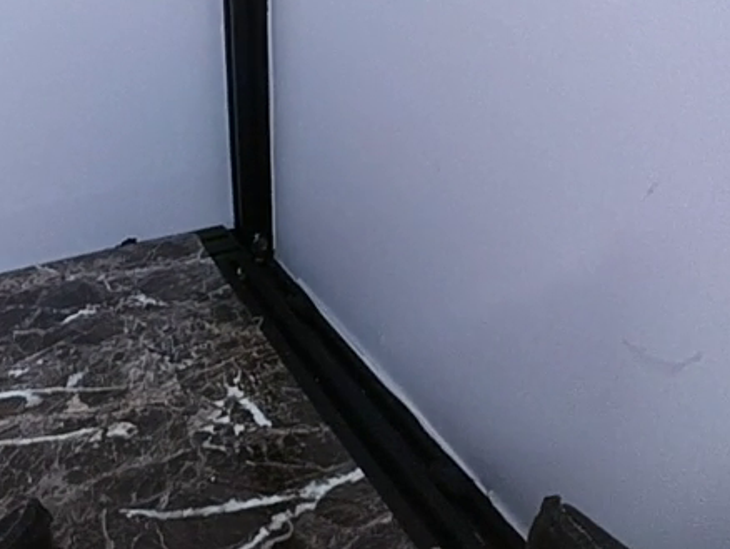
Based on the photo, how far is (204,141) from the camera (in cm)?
48.5

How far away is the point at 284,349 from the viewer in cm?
35.3

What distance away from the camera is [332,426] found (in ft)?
0.987

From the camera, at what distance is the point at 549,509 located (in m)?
0.096

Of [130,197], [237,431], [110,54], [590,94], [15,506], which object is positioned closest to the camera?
[590,94]

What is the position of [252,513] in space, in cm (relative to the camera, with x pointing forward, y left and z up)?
(24.4, 4.9, -11.0)

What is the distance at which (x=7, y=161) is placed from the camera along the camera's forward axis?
396 millimetres

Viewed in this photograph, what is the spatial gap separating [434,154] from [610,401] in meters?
0.151

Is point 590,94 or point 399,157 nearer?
point 590,94

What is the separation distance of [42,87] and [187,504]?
0.342 m

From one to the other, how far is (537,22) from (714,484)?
0.639 ft

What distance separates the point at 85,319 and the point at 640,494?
0.350 metres

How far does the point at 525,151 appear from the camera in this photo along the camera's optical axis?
9.44 inches

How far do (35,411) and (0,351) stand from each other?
7.1cm

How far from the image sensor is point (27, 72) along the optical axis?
0.374m

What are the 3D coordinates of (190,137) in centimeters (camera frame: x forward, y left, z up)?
(47.6, 15.2, 12.1)

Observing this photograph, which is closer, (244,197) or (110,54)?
(110,54)

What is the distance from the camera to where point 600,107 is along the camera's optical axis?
20.1 centimetres

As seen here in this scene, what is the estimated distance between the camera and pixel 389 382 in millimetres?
382

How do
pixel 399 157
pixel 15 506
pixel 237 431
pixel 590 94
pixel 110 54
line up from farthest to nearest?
pixel 110 54
pixel 399 157
pixel 237 431
pixel 15 506
pixel 590 94

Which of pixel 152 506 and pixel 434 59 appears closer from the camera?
pixel 152 506

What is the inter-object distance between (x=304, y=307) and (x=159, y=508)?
0.217 m

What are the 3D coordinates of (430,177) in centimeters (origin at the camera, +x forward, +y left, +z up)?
(30.2, -3.6, 5.1)
